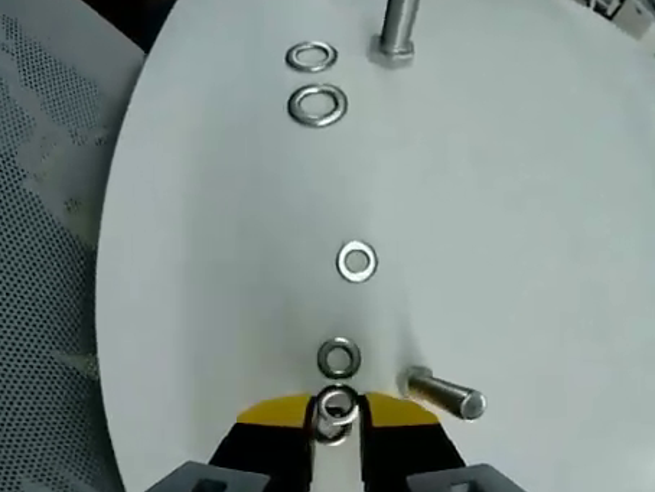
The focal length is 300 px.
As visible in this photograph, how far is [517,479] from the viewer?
0.107 m

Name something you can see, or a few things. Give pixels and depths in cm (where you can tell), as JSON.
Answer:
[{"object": "stud", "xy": [400, 16], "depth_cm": 14.5}, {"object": "small washer", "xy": [336, 406]}]

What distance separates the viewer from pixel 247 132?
16.6 cm

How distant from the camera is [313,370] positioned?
0.128 meters

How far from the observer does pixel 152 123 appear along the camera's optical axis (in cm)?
17.2

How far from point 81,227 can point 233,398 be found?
15.5cm

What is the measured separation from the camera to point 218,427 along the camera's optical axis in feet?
0.391

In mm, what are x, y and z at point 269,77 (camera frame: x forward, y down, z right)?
(180, -114, -39)

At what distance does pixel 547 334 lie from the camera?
13.2cm

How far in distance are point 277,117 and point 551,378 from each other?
220 millimetres

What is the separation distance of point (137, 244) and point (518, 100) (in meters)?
0.277

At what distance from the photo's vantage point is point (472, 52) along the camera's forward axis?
0.642 feet

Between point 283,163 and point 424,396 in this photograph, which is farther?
point 283,163

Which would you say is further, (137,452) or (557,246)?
(557,246)

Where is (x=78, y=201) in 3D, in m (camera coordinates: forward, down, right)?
(0.157, -0.033, -0.172)

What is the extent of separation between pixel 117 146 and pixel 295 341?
177mm

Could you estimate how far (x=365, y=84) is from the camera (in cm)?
17.8

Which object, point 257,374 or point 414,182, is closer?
point 257,374
